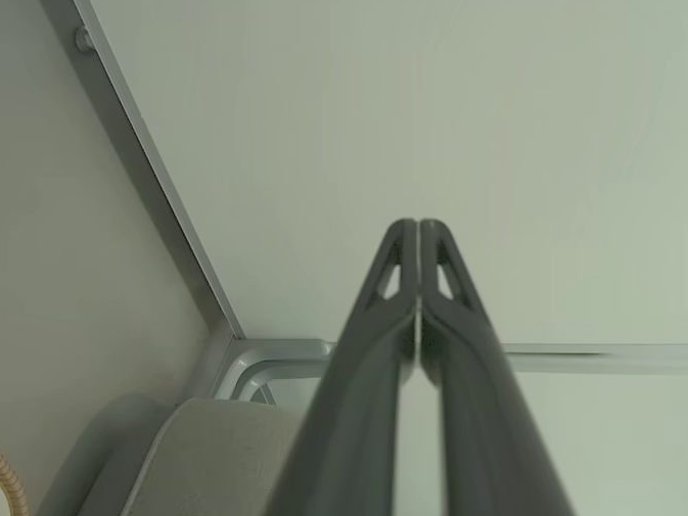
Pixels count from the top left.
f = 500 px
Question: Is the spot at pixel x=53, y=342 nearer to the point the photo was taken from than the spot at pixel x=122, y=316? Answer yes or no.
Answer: yes

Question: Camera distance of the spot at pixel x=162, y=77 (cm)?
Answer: roughly 61.1 centimetres

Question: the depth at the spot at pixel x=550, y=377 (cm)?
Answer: roughly 83.0 centimetres

